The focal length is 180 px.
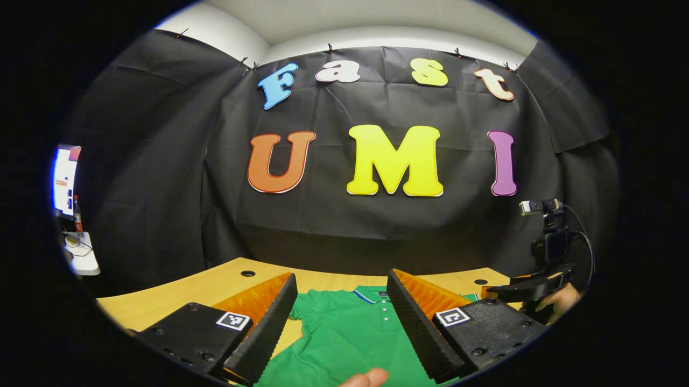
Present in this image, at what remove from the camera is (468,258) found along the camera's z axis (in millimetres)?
486

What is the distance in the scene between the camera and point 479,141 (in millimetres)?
490

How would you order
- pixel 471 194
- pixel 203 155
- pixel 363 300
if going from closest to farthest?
pixel 363 300, pixel 471 194, pixel 203 155

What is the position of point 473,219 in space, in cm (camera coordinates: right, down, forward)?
(47.1, 10.1, 48.5)

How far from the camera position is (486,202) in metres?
0.469

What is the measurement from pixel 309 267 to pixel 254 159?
0.552 m

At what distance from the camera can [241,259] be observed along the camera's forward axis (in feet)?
1.871

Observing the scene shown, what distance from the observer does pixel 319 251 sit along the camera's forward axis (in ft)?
1.890

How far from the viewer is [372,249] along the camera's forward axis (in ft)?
1.814

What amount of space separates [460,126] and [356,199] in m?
0.552

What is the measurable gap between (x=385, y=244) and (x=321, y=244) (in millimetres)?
221

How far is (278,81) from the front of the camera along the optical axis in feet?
2.222

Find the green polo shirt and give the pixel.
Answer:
(344, 333)

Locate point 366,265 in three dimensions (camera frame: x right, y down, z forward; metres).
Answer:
(0.080, 0.287, 0.558)

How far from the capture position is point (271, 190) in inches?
24.63

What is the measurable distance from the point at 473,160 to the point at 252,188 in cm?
88.4

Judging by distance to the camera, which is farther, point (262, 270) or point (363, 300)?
point (262, 270)

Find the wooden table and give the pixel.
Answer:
(177, 295)

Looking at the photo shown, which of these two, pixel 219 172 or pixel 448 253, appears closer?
pixel 448 253
